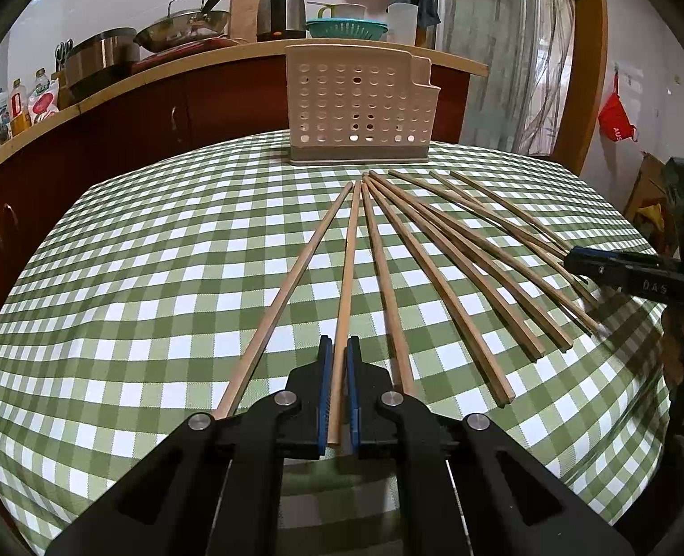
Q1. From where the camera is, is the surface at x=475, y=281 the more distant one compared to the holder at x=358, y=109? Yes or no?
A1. No

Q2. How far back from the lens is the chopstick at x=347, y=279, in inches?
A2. The depth is 6.7 inches.

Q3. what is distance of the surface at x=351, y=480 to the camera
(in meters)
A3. The surface at x=351, y=480 sits about 0.090 meters away.

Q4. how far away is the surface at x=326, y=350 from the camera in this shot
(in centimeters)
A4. 10.9 centimeters or so.

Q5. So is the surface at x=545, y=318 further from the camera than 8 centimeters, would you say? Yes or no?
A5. Yes

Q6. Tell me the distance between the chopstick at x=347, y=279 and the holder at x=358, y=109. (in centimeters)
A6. Around 21.3 centimeters, point to point.

